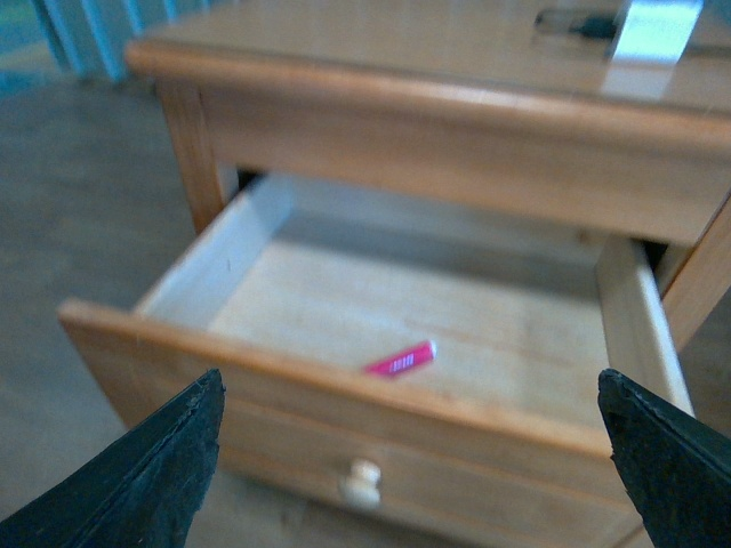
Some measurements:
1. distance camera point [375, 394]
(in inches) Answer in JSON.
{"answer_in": 8.7}
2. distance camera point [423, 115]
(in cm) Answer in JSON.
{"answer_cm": 29.8}
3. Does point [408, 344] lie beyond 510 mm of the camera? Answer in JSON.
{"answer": false}
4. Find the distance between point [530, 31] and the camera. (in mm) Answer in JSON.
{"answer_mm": 391}
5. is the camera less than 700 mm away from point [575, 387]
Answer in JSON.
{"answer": true}
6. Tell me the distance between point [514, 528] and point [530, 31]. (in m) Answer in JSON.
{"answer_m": 0.388}
